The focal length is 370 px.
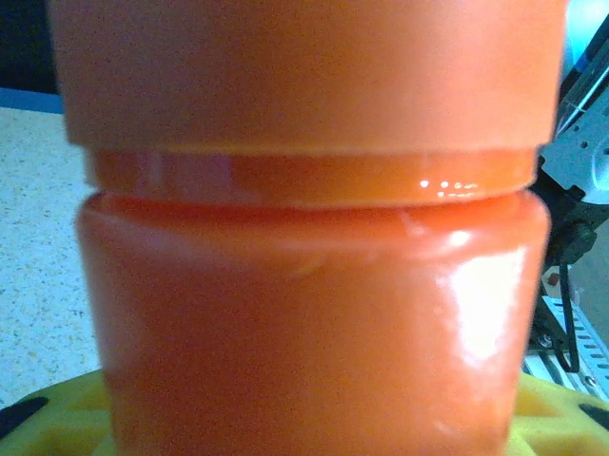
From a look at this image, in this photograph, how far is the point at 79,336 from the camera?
0.300 meters

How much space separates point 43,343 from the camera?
0.953ft

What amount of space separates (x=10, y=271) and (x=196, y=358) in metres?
0.377

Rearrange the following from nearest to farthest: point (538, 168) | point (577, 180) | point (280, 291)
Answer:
point (280, 291)
point (577, 180)
point (538, 168)

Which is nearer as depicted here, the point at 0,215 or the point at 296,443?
the point at 296,443

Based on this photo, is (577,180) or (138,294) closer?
(138,294)

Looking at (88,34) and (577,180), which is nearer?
(88,34)

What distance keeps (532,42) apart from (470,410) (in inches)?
1.95

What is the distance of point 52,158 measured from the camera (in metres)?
0.441

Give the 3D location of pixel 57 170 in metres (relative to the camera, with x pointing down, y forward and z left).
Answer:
(-0.067, 0.429, 0.289)

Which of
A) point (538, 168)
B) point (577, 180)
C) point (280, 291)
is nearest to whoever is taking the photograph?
point (280, 291)

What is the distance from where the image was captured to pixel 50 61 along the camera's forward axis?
517 millimetres

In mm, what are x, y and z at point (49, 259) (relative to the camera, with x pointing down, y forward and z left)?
(30, 344, 239)

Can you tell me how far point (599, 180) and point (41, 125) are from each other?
2.052ft

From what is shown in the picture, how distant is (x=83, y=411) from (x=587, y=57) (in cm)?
79.1

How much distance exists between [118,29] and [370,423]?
5.7 cm

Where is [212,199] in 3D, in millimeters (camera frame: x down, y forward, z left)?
(-3, 45, 11)

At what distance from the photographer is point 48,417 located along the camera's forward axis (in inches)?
2.27

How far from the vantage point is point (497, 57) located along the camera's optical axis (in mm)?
44

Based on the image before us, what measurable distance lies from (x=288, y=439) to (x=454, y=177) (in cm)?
3.9

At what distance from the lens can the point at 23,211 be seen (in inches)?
14.84

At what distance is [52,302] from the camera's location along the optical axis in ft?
1.034

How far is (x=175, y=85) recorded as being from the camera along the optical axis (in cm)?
4.2
